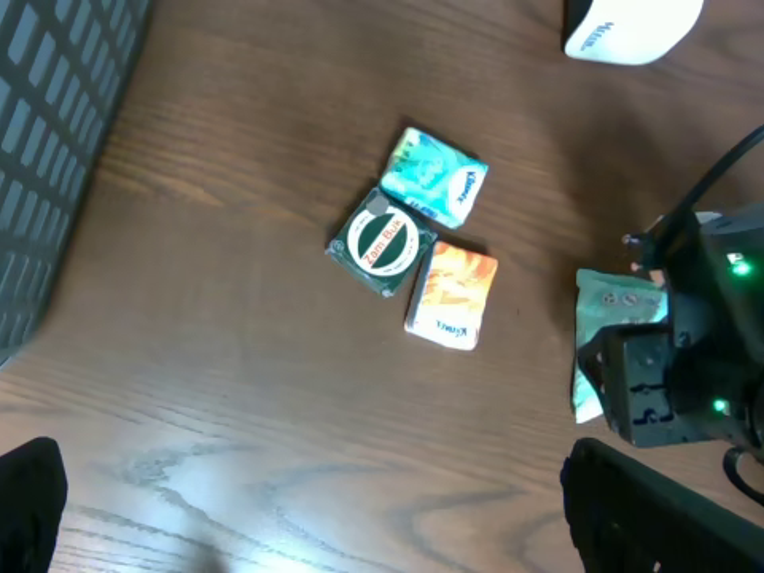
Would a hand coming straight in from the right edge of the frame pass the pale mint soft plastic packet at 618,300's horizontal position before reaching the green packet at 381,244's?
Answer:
Yes
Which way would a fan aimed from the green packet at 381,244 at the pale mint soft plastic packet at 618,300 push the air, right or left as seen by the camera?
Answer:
Right
